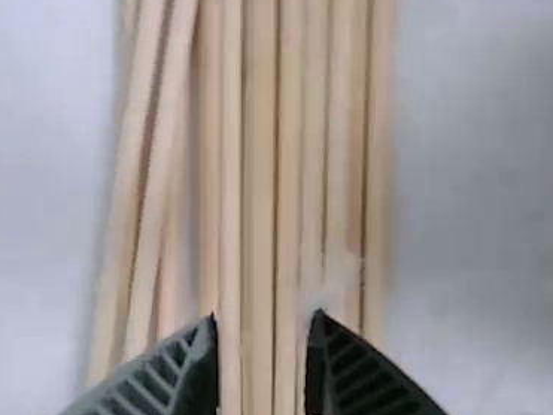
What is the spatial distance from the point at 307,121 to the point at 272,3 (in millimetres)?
28

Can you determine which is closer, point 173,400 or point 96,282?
point 173,400

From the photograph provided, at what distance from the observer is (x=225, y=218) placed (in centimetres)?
16.4

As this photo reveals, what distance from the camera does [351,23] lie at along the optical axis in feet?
0.511

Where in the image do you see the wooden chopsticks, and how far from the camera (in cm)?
(273, 85), 15.9 cm

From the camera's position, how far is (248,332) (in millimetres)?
167

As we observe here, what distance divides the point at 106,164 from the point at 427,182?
0.254 ft

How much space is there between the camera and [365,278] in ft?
0.548

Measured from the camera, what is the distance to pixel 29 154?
163mm

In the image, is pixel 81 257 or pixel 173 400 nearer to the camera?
pixel 173 400

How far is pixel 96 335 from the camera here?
6.71 inches

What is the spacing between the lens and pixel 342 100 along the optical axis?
0.519ft

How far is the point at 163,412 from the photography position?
10.5 cm

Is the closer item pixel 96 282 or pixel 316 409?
pixel 316 409

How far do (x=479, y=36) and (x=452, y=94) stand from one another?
14mm

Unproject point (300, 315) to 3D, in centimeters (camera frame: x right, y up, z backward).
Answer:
(0.6, -2.7, -16.9)

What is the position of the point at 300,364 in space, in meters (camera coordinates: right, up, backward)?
(0.006, -0.040, -0.171)

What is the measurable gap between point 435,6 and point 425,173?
38 mm
